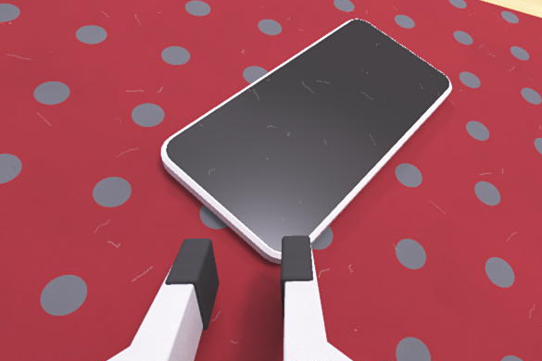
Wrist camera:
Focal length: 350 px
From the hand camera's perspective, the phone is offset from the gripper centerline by 0.023 m up.
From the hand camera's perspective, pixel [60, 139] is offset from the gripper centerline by 0.026 m up.
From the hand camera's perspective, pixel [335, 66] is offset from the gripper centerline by 0.045 m up.
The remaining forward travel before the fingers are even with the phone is 0.059 m.
